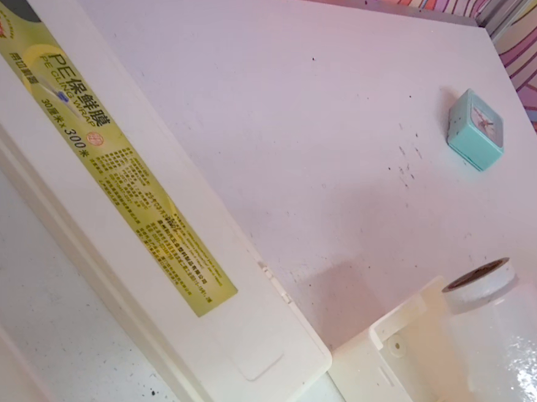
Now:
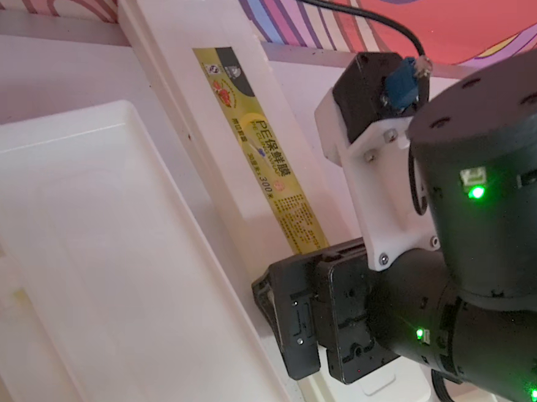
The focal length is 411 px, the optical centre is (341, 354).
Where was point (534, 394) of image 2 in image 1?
moved
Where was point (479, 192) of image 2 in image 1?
moved
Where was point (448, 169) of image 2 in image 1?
moved
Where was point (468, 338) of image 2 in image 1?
moved
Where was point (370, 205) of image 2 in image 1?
moved
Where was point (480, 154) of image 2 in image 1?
moved
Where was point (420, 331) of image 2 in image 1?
moved
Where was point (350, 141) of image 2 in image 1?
moved
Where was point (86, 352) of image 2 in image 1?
out of view
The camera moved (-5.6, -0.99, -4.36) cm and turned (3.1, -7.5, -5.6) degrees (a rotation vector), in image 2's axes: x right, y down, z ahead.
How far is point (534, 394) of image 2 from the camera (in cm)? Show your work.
In image 1: it moved, so can't triangulate
Depth by eye: about 15.3 cm
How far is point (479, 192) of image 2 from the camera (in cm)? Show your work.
In image 1: it moved, so can't triangulate
Depth by eye: about 12.6 cm
